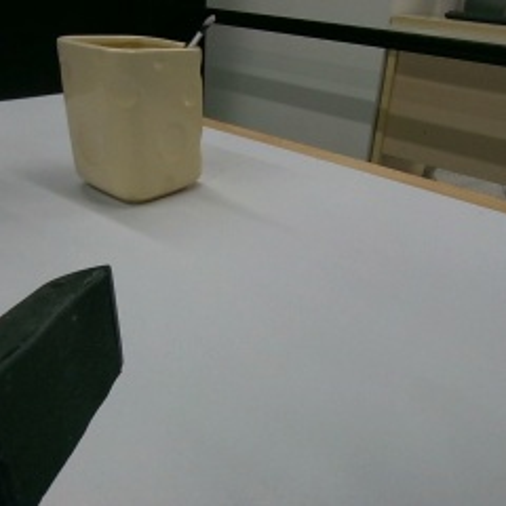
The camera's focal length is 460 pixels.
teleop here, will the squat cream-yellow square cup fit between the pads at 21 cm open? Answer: yes
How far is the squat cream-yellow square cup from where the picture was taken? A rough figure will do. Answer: It's 30 cm away.
